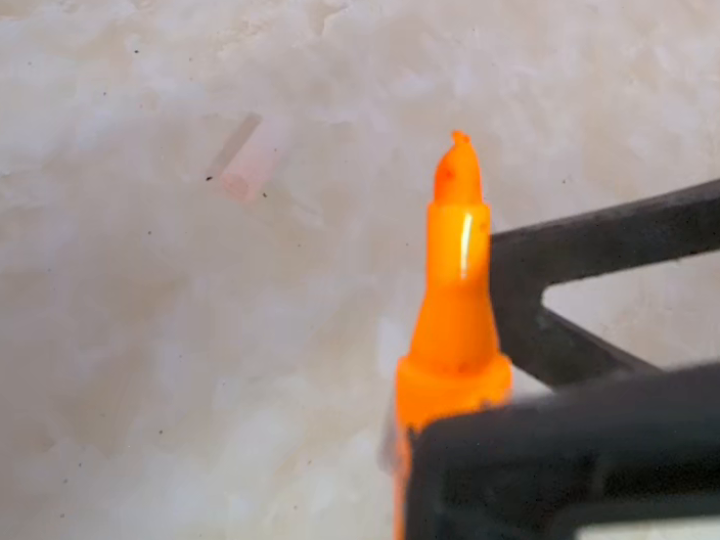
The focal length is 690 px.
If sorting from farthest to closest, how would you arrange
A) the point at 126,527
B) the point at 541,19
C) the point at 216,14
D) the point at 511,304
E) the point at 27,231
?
the point at 541,19 > the point at 216,14 > the point at 27,231 > the point at 126,527 > the point at 511,304

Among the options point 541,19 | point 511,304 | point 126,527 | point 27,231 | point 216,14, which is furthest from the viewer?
point 541,19

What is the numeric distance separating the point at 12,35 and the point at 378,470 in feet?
0.706

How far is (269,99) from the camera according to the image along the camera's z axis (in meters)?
0.312

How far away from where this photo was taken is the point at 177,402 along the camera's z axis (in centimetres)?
25.4

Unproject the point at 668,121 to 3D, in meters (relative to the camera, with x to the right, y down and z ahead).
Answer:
(0.190, -0.086, 0.397)

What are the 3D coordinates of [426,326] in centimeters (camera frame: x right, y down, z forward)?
(0.9, 0.6, 8.7)

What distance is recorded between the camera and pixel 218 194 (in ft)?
0.944

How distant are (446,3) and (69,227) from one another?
0.742 ft

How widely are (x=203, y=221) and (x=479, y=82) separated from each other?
16.6 cm

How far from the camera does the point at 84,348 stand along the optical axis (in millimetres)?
251

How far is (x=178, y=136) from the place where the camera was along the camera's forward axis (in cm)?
29.2

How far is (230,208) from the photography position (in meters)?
0.287

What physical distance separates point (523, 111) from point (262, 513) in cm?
22.7

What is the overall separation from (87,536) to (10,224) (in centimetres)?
10.3

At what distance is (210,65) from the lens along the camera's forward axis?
0.310m

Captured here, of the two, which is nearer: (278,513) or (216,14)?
(278,513)

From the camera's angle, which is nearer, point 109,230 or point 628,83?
point 109,230

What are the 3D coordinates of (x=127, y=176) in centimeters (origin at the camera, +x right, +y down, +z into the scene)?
(-8.8, -3.6, 27.9)

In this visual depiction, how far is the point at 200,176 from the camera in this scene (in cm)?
28.9

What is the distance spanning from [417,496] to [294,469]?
19.6 cm

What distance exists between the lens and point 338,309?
0.934ft
